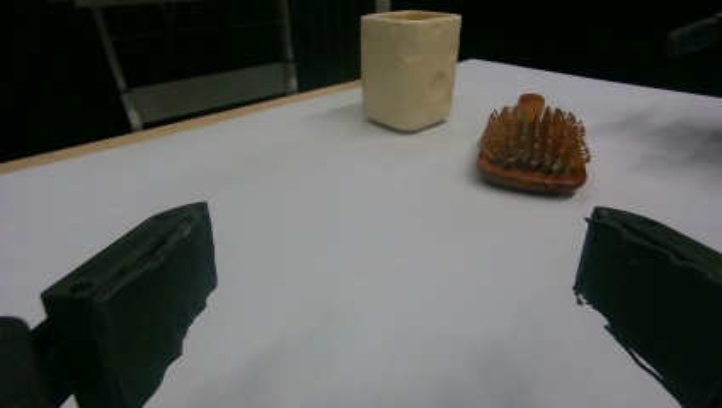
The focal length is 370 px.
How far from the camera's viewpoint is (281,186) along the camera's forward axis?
0.309 meters

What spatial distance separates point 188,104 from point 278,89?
45.1 centimetres

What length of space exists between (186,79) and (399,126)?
61.80 inches

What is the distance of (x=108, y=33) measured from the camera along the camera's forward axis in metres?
1.358

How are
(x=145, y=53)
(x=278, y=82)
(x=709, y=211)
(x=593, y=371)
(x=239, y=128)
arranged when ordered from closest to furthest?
(x=593, y=371) < (x=709, y=211) < (x=239, y=128) < (x=145, y=53) < (x=278, y=82)

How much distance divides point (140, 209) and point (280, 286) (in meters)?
0.148

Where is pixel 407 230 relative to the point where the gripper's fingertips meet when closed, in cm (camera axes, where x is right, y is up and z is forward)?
(2.2, -1.0, 13.9)

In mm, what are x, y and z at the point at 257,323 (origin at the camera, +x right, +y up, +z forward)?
(-52, -61, 188)

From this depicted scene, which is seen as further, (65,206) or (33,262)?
(65,206)

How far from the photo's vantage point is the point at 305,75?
7.292 ft

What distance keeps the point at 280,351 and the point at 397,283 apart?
73mm

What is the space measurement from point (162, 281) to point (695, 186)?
37.9 centimetres

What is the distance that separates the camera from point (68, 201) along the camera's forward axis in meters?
0.294

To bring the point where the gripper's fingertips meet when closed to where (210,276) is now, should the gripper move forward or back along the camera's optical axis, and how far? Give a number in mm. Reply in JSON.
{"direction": "back", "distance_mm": 26}

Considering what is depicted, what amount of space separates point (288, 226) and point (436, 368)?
139 mm

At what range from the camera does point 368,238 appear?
0.805ft

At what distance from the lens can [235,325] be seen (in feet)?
0.614

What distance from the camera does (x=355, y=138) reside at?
1.285 ft

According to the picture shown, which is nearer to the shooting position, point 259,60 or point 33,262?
point 33,262

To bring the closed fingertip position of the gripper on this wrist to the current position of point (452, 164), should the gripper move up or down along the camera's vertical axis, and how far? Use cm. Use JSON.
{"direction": "up", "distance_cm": 4.4}

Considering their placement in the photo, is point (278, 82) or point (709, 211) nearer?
point (709, 211)

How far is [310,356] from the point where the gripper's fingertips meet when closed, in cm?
9.2

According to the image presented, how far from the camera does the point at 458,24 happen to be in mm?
370

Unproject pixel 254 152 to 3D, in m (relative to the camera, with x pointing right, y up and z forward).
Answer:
(-0.106, 0.052, 0.369)

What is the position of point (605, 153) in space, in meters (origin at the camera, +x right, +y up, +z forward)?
(0.231, 0.048, 0.347)

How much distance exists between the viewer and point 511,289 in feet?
0.667

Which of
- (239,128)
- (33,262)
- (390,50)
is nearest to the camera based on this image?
(33,262)
